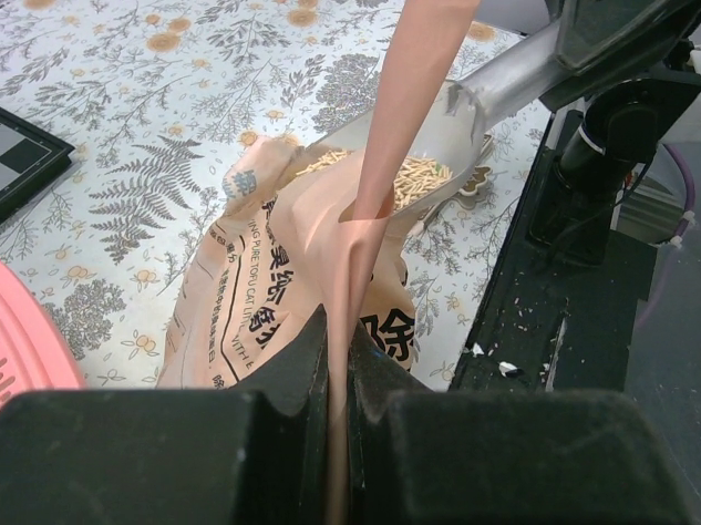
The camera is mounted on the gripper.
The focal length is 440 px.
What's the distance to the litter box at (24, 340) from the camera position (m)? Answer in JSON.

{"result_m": 0.246}

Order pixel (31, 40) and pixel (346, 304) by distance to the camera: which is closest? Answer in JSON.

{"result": "pixel (346, 304)"}

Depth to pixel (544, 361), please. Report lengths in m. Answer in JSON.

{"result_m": 0.350}

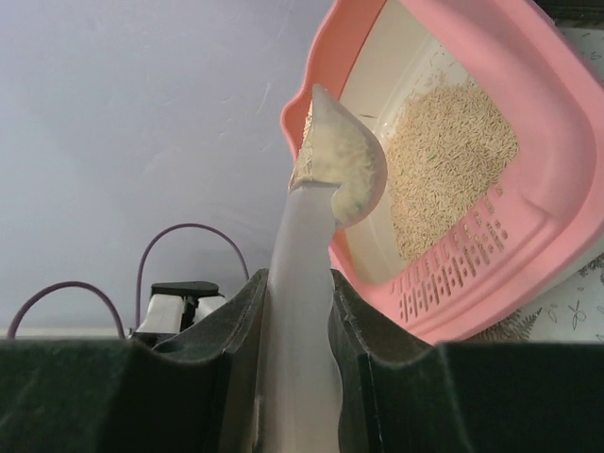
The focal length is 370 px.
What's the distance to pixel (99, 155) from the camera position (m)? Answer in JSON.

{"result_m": 0.640}

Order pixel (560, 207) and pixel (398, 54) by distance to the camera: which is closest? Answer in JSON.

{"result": "pixel (560, 207)"}

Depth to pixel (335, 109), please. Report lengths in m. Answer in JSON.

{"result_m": 0.180}

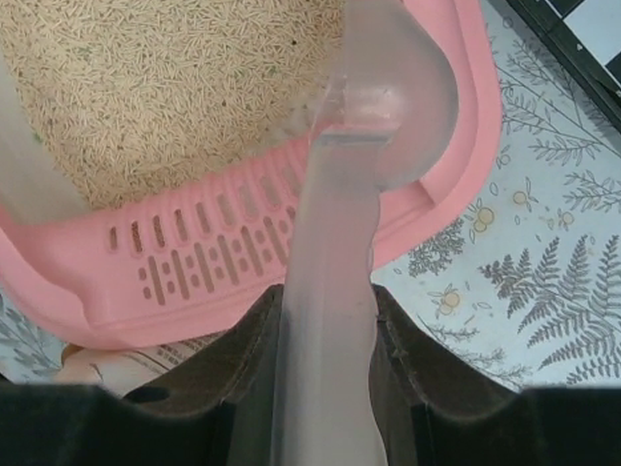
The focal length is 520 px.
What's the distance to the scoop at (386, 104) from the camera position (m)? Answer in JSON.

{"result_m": 0.159}

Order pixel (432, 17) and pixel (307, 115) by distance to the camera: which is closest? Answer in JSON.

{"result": "pixel (432, 17)"}

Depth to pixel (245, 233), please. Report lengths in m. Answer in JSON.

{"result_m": 0.259}

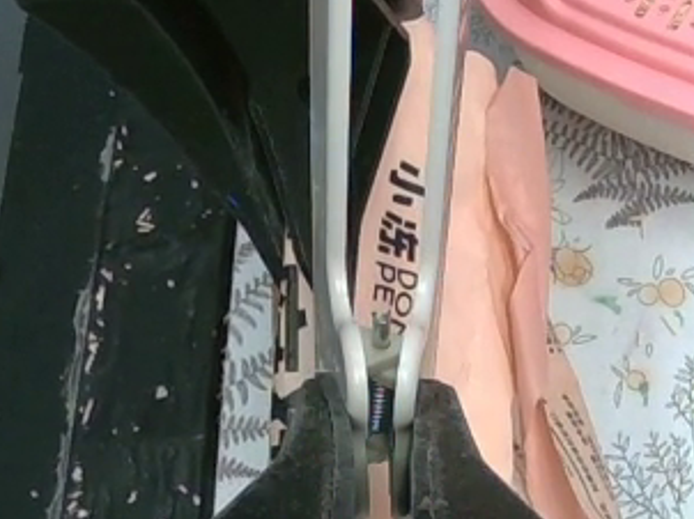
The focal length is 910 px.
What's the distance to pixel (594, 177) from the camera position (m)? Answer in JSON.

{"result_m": 0.411}

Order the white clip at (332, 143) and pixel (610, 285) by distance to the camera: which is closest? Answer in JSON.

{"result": "white clip at (332, 143)"}

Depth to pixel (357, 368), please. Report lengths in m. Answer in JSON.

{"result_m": 0.131}

